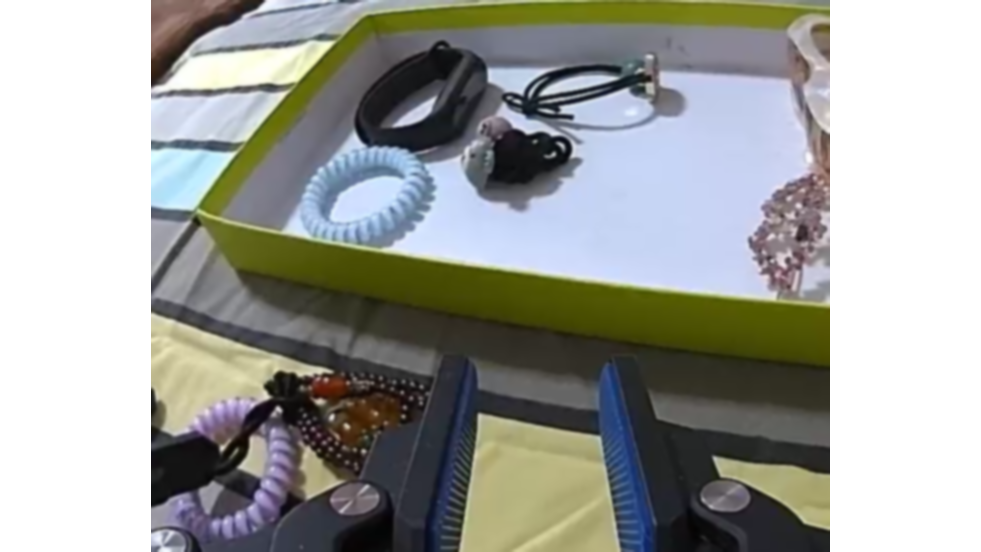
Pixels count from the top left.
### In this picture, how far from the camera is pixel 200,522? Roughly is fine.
Its depth is about 18cm.

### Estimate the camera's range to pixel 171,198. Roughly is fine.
It's about 30cm away.

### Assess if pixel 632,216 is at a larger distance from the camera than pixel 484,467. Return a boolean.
true

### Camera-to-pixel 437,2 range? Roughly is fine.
The depth is 37cm.

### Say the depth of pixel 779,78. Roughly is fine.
That's 24cm.

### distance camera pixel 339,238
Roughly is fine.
I'd say 24cm.

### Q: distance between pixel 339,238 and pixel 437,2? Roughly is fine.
About 20cm.

